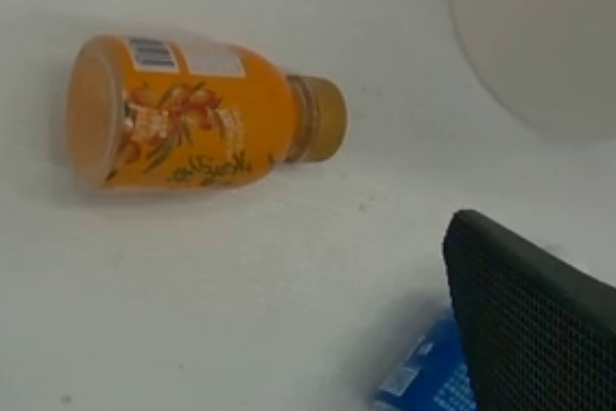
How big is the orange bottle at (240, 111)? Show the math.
Physical size ≈ 12.2 cm
Opposite edges: (66, 111), (346, 111)
Size in the image = 346 - 66 = 280 px
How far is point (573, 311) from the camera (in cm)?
9.9
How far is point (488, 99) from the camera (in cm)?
44.5
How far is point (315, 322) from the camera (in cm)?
39.9
